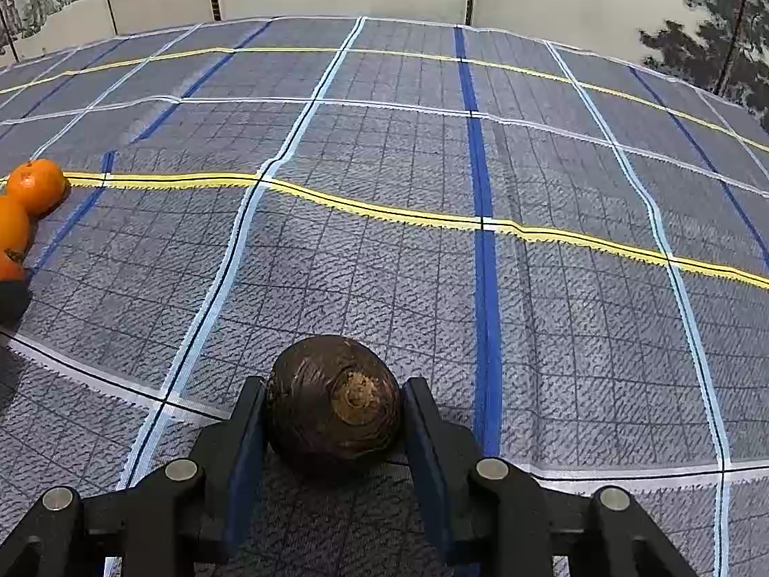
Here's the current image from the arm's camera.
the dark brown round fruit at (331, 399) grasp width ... 1.4 inches
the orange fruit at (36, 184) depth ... 7.4 inches
